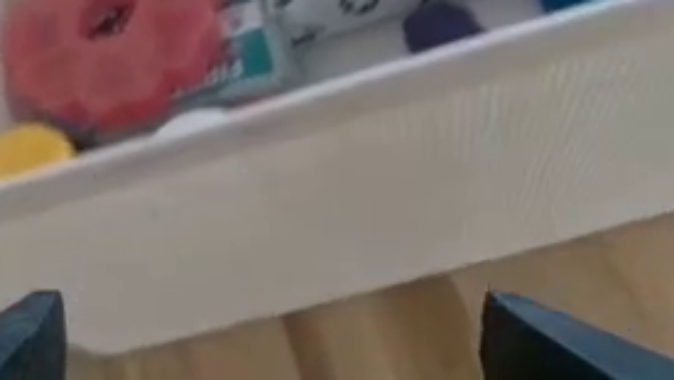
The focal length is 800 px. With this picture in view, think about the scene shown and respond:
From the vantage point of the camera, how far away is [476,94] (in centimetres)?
23.4

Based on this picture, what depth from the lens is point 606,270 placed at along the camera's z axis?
1.313ft

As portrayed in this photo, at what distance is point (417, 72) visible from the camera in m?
0.21

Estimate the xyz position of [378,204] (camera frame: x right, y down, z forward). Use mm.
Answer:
(14, 5, 294)

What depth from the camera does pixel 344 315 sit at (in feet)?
1.34

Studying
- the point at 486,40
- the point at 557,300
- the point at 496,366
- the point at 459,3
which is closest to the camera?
the point at 496,366

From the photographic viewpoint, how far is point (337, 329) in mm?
405

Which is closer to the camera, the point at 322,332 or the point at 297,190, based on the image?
the point at 297,190

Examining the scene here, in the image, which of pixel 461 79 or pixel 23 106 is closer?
pixel 461 79

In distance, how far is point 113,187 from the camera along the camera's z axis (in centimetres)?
22.8

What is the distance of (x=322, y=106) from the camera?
0.717 feet

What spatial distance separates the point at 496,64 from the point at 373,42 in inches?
9.49

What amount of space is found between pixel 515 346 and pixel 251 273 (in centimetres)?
23.7

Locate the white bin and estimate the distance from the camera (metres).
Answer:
[344, 209], 0.291 metres

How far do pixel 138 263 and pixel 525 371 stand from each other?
8.40 inches

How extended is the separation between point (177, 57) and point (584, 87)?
0.727ft

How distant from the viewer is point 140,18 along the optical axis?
41.5cm

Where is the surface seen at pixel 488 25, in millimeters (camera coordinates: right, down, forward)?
(81, -90, 454)
